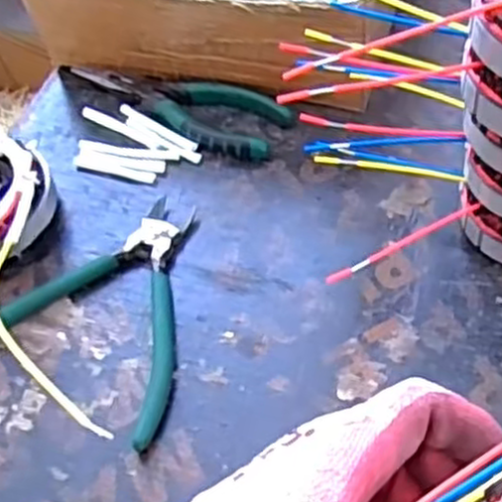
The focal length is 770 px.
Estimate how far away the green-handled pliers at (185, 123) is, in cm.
52.9
